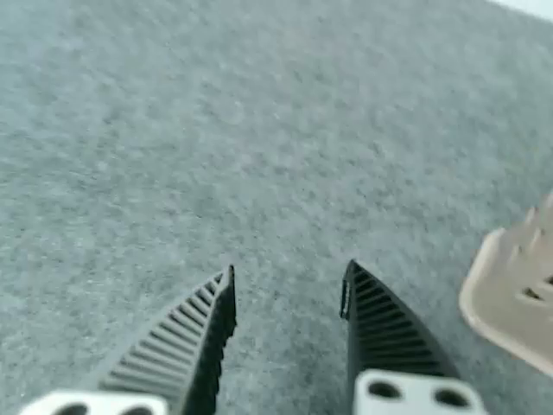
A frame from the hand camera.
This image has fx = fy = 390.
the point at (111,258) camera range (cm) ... 19.3
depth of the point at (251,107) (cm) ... 24.8
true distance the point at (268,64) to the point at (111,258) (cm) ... 16.1
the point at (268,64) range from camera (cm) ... 26.7
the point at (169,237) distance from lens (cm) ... 20.1
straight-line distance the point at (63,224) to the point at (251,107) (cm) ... 12.6
